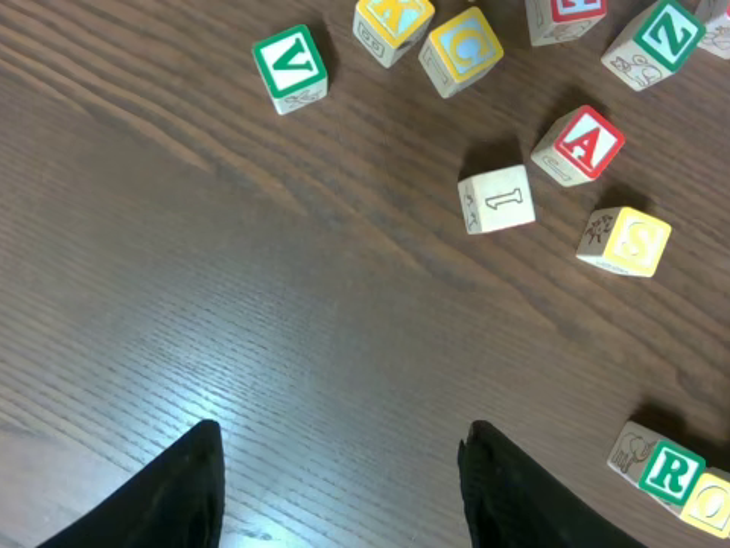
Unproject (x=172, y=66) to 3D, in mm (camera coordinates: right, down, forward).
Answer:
(-109, -117, 272)

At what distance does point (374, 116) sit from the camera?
0.28m

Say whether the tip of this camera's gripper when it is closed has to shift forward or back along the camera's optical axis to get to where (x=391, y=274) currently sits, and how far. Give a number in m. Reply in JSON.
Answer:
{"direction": "forward", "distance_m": 0.193}

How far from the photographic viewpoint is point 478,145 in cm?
28.8

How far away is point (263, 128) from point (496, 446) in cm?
23.9

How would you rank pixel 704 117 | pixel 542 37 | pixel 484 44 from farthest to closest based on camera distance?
pixel 704 117 > pixel 542 37 > pixel 484 44

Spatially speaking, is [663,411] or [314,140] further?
[663,411]

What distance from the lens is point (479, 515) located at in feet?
0.28

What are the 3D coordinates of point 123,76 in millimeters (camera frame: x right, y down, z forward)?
(-136, -111, 270)

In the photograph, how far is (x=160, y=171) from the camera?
0.900 feet

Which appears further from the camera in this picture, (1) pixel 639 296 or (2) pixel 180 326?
(1) pixel 639 296

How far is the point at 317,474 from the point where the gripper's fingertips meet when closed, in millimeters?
215

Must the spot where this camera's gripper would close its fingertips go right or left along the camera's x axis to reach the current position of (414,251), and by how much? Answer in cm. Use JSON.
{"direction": "right", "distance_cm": 3.4}

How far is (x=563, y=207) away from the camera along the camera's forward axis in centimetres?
29.4

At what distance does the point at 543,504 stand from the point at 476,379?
23.8 cm

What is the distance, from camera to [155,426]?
0.28m

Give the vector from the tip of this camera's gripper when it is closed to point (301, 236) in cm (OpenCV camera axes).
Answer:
(-3.0, -5.5, 18.8)

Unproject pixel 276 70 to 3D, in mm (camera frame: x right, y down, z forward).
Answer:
(-45, -103, 247)

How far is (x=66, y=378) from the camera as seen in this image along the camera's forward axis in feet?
0.91

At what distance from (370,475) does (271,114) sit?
8.58 inches

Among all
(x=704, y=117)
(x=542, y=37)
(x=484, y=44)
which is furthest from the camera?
(x=704, y=117)

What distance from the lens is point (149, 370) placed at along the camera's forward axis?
11.01 inches

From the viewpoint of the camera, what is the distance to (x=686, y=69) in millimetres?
296

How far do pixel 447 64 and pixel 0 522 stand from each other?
0.36 m

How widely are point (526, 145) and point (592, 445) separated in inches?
7.21

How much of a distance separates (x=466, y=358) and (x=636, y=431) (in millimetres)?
107

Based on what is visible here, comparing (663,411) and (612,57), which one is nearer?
(612,57)
